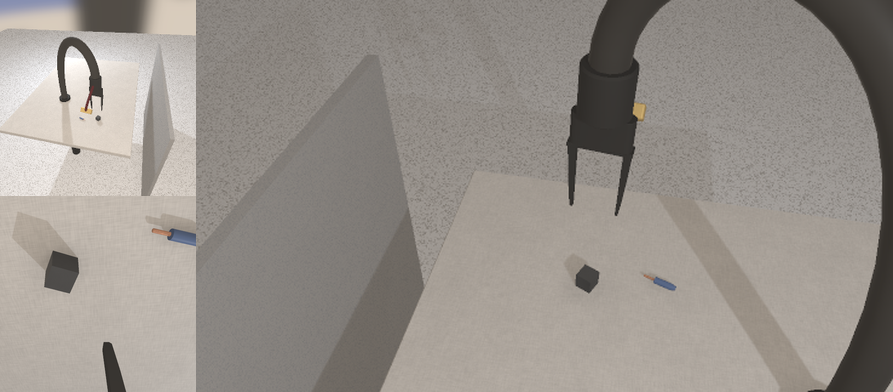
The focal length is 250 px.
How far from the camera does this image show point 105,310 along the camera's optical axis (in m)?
0.30

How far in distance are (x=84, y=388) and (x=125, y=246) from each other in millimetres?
266

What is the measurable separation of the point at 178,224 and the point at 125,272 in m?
0.07

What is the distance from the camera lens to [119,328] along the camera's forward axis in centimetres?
32.5

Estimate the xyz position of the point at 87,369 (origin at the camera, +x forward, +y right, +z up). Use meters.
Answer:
(0.379, -0.016, -0.113)

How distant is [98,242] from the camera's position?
0.24 m

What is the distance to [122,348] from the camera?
35.2 cm

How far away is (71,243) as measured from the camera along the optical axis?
238 millimetres

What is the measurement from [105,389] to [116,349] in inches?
4.27

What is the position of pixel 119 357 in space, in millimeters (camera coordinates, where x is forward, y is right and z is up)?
(367, 31, -91)

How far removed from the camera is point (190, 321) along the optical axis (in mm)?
329

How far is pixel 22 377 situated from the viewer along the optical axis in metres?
0.38

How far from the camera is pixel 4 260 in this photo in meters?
0.24

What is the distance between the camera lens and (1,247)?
0.761ft

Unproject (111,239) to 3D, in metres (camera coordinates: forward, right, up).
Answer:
(0.240, 0.012, 0.051)
